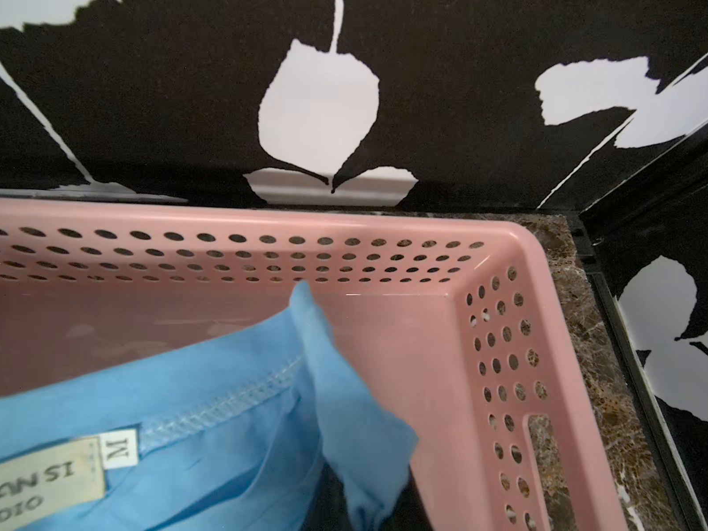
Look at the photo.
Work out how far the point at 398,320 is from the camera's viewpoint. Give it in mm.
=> about 215 mm
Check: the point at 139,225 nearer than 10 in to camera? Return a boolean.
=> true
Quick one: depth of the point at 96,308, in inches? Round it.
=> about 7 in
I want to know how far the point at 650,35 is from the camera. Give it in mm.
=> about 160 mm
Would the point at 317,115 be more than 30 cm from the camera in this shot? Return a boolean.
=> false
